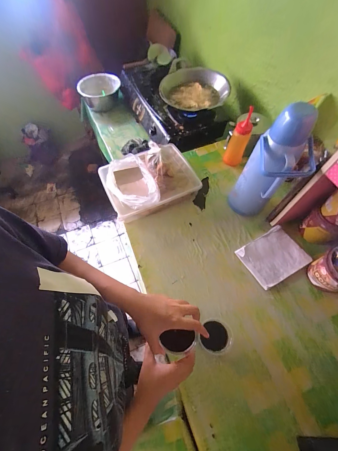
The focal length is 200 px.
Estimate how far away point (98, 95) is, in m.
1.22
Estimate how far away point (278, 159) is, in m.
0.60
